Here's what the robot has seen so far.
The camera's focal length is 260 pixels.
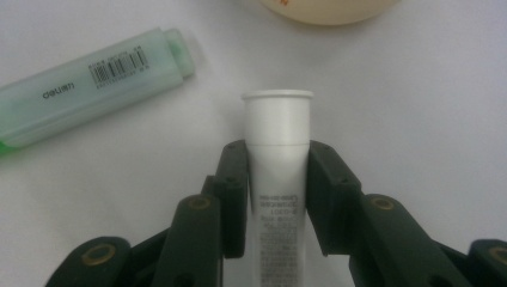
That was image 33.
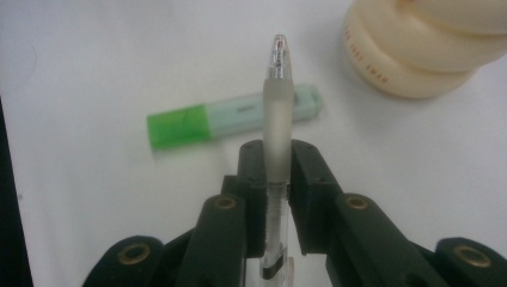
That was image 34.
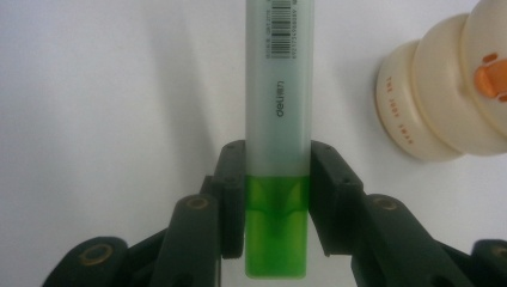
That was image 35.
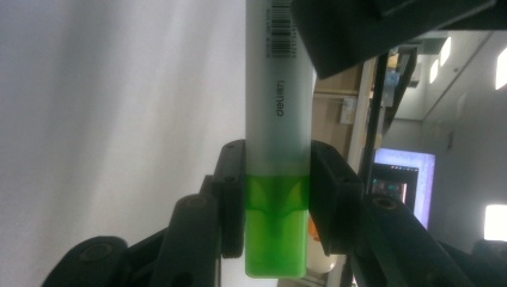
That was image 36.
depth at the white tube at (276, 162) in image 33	74 millimetres
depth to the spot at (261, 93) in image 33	72 millimetres
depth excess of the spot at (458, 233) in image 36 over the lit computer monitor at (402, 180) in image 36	861 millimetres
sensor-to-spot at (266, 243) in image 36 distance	79 millimetres
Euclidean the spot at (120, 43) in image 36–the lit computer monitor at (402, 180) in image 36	2265 millimetres
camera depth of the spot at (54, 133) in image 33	109 millimetres
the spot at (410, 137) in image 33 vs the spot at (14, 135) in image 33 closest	the spot at (14, 135) in image 33
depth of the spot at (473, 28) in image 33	133 millimetres
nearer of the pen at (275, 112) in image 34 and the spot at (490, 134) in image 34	the pen at (275, 112) in image 34
